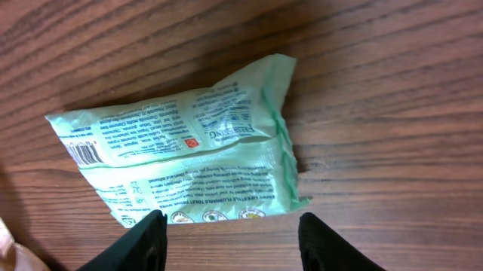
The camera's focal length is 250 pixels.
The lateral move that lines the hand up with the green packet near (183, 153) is 24 mm to the left.
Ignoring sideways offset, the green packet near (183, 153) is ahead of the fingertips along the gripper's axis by 20 mm.
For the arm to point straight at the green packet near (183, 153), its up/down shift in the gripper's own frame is 20 mm up.
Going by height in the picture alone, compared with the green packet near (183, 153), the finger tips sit lower.
